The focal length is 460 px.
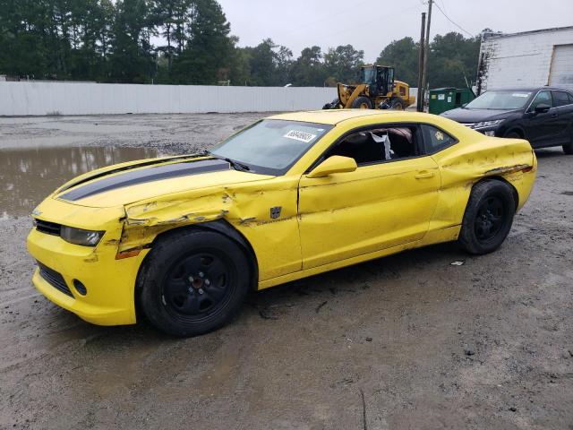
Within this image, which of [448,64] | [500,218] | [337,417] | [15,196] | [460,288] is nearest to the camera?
[337,417]

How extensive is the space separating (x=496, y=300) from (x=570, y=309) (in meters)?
0.54

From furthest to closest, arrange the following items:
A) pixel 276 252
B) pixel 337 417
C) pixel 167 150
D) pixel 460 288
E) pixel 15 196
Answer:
pixel 167 150 > pixel 15 196 > pixel 460 288 > pixel 276 252 > pixel 337 417

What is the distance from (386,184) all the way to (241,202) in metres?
1.35

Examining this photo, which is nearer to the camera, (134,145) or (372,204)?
(372,204)

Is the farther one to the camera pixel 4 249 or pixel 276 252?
pixel 4 249

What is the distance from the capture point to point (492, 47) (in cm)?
2377

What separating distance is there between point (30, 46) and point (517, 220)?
65.3m

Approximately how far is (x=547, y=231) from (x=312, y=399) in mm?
4259

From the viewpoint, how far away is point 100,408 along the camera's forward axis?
8.32 ft

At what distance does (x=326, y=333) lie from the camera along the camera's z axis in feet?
10.8

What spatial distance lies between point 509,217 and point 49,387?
441 centimetres

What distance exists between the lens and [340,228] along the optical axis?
3654 mm

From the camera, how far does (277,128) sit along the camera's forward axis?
4.25 metres

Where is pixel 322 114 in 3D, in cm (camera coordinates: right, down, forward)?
(34, -95, 436)

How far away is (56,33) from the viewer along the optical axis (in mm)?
61344

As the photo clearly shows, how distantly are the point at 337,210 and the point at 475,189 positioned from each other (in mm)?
1734

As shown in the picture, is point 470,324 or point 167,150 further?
point 167,150

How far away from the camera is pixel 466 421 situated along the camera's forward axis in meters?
2.43

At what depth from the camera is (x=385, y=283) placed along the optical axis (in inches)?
163

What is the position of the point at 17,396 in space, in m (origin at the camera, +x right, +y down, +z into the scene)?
(-1.53, 1.03, 2.63)

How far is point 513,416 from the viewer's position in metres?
2.47

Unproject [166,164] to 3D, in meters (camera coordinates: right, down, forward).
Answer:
(-1.01, -0.43, 3.87)
